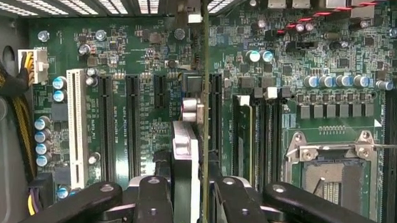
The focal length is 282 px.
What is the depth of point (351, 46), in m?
0.22
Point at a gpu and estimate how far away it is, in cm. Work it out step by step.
Pixel: (187, 161)
Opposite edges: (172, 178), (198, 178)
Apparent size = 198 - 172 = 26 px
True size ≈ 1.1 cm
Depth = focal length × true size / apparent size = 282 × 1.1 / 26 = 11.9 cm
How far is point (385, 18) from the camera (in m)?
0.22
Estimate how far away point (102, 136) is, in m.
0.21
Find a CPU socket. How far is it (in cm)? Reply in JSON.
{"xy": [330, 161], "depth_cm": 22.0}
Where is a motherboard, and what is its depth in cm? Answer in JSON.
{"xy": [155, 40], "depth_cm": 21.0}
